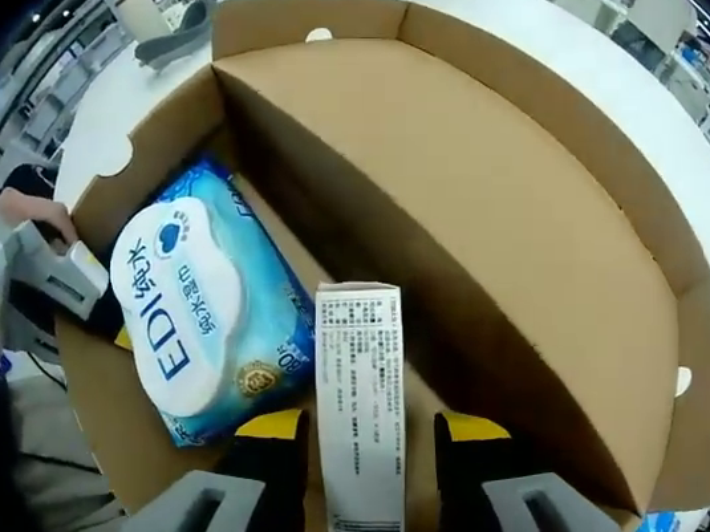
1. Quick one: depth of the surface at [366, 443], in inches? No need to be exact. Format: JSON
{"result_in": 3}
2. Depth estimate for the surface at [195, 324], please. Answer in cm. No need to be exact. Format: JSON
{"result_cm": 10}
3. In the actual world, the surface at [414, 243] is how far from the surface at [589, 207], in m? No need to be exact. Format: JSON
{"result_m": 0.10}
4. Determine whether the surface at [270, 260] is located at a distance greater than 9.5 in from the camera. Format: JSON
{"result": false}
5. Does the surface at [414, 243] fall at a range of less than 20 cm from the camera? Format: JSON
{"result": true}
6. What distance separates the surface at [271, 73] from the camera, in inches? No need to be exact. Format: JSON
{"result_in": 4}
